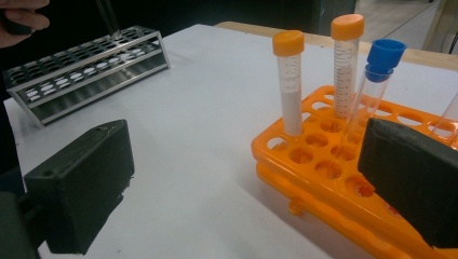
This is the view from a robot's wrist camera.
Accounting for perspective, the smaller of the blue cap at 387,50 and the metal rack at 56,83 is the blue cap.
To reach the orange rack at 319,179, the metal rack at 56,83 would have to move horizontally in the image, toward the right.
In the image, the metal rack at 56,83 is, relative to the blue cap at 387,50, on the left.
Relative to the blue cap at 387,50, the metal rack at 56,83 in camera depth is farther.
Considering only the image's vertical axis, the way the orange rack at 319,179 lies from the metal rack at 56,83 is down.
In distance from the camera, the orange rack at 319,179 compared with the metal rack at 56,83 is closer.
